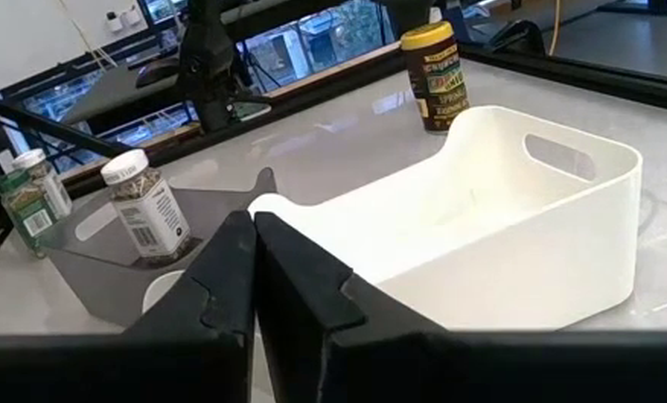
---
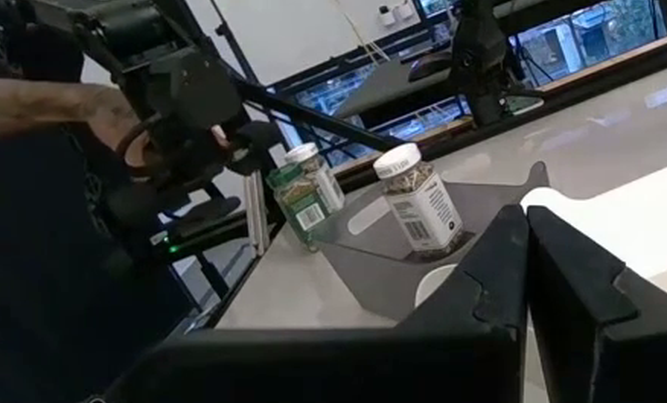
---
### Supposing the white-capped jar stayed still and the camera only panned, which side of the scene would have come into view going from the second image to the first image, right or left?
right

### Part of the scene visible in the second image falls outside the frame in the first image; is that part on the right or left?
left

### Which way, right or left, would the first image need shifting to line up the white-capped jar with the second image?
right

